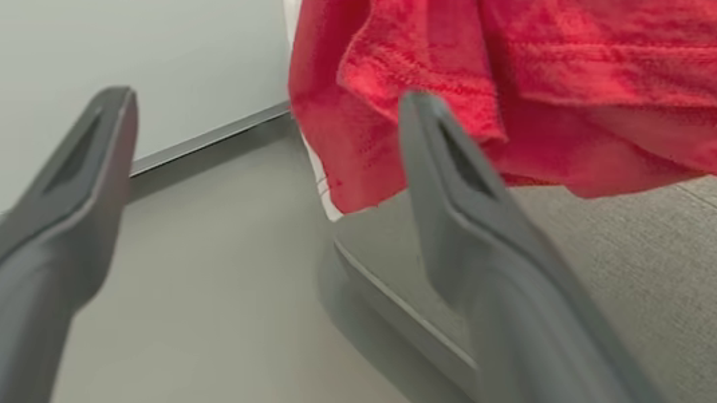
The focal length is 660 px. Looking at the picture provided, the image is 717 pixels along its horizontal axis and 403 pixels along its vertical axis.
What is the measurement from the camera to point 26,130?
2.019ft

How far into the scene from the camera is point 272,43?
798 mm

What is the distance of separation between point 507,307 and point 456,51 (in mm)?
125

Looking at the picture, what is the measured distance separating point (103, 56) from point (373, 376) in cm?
41.8

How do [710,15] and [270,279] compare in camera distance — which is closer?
[710,15]

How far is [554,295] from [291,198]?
0.777m

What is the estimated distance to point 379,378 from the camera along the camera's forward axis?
0.684 m

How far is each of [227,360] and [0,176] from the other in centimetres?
29.6

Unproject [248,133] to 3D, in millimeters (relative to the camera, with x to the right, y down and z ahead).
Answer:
(-156, -98, 935)

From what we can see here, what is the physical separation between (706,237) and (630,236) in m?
0.040

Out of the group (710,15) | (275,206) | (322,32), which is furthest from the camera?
(275,206)

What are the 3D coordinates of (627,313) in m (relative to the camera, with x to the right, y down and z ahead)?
(0.163, 0.066, 0.447)

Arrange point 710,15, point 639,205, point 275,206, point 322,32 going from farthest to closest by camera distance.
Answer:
point 275,206 > point 639,205 > point 322,32 > point 710,15

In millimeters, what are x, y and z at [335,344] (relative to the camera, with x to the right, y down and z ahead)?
(-24, 142, 701)

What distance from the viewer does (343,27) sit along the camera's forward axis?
0.661ft

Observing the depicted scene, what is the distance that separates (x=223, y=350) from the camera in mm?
672

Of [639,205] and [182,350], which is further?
[182,350]

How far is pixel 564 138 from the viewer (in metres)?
0.211

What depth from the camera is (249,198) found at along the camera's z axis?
83.5 centimetres

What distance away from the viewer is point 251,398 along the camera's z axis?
640 mm

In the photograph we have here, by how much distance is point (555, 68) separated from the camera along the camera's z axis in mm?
190

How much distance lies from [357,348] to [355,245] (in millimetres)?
139

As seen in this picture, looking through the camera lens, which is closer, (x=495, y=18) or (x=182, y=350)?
(x=495, y=18)
